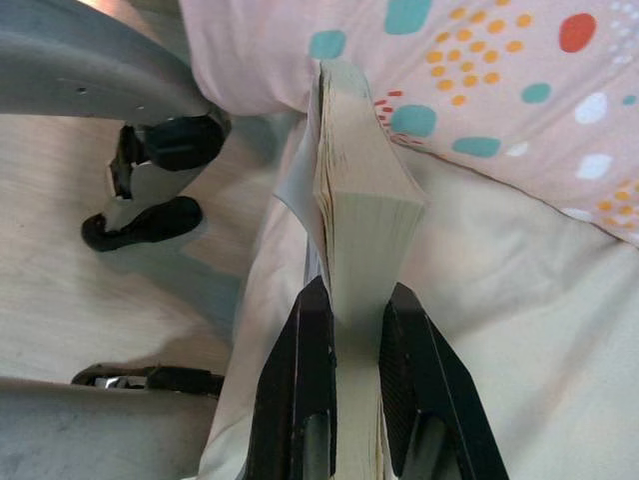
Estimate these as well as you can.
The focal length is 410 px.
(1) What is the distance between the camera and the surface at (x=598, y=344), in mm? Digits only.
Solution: 265
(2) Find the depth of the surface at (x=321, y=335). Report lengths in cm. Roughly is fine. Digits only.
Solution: 8
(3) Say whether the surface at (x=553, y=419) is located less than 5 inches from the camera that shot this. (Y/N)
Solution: N
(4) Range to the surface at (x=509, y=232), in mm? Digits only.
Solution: 286
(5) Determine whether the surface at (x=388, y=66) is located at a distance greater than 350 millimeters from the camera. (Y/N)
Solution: N
